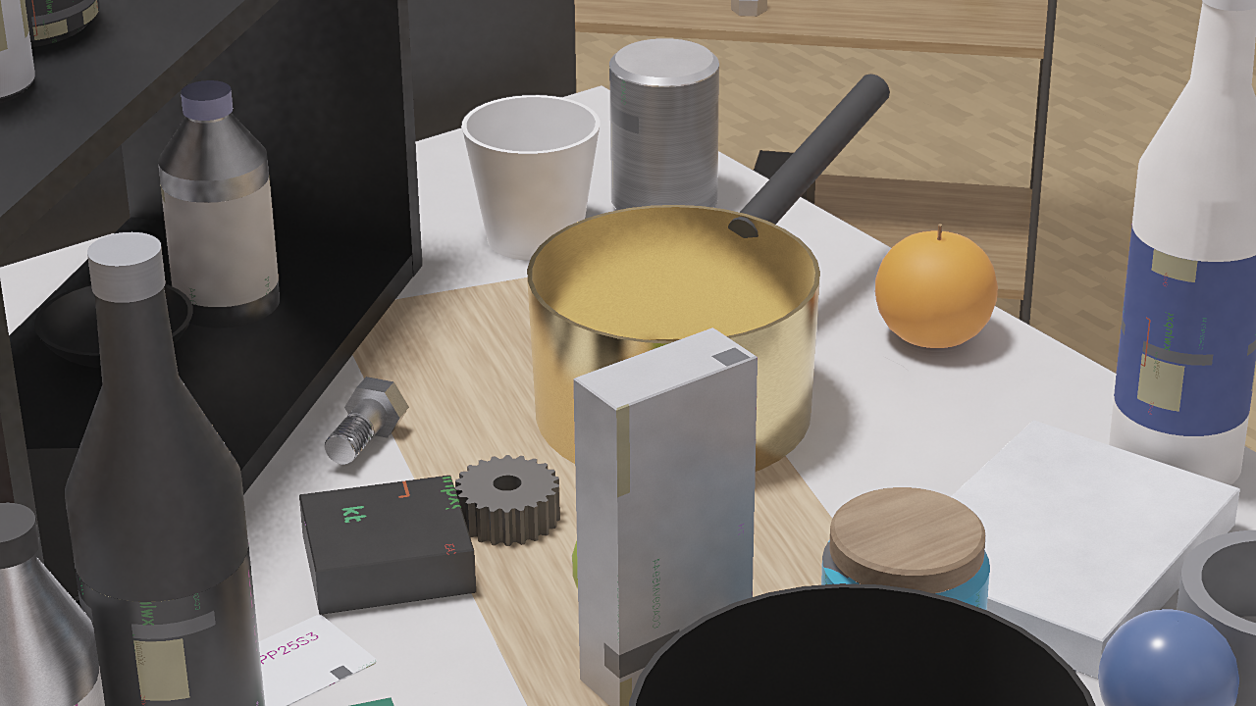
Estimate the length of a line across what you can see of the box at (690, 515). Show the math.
Physical span ≈ 9.1 cm
Edges: (576, 518), (753, 514)
Apparent span = √((753 - 576)² + (518 - 514)²) = 177 px
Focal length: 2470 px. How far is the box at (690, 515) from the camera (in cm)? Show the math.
Depth = focal length × physical span / apparent span = 2470 × 9.1 / 177 = 127.0 cm
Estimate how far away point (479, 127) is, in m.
1.65
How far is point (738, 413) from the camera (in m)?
1.19
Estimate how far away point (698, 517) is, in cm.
120.1
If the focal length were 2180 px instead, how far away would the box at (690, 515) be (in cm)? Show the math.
Depth = focal length × physical span / apparent span = 2180 × 9.1 / 177 = 112.1 cm
